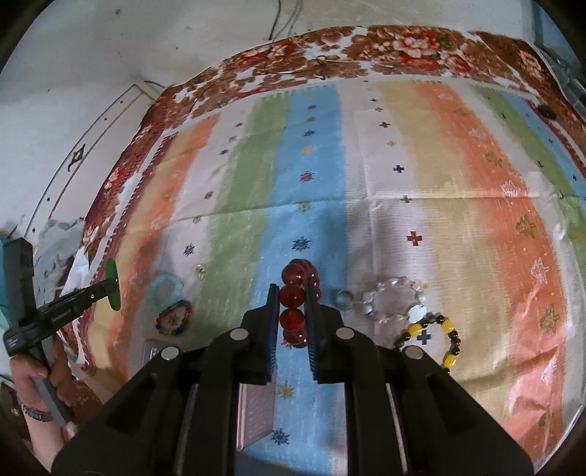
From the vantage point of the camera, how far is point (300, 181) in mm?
349

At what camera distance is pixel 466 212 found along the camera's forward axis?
9.37 inches

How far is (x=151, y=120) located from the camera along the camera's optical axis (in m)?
0.837

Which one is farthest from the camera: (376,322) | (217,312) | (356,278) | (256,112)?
(256,112)

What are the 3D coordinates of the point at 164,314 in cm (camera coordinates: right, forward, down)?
(-20.6, 30.3, 12.4)

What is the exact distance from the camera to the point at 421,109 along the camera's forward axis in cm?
36.0

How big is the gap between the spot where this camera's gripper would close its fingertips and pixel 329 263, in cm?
14.5

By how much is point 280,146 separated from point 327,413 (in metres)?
0.431

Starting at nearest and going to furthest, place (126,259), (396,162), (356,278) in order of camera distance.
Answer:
(356,278)
(396,162)
(126,259)

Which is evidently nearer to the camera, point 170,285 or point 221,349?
point 221,349

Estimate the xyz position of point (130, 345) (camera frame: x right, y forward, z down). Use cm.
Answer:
(-28.6, 28.4, 19.1)

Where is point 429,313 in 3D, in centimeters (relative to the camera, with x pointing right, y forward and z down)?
(14.8, 20.1, 8.2)

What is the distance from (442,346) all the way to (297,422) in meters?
0.173

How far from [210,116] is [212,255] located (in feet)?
1.734

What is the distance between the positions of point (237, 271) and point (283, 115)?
38.0 centimetres

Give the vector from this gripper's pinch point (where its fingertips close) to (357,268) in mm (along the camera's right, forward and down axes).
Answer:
(74, 125, 1)

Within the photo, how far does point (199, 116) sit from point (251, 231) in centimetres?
58.5

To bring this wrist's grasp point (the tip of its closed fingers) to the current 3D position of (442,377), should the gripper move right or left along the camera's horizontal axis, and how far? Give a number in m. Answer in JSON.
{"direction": "right", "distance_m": 0.048}

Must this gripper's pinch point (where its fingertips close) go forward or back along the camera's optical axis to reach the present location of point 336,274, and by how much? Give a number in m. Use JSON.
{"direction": "forward", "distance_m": 0.129}

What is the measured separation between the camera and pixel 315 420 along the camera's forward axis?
176 millimetres

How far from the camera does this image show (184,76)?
2.960 feet

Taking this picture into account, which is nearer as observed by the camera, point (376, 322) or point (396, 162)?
point (376, 322)

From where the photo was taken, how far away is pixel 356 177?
31.9 centimetres

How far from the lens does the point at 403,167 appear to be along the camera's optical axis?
302 mm

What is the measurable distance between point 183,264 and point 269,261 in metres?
0.158

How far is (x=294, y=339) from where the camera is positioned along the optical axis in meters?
0.119

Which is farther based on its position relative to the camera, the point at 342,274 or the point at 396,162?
the point at 396,162
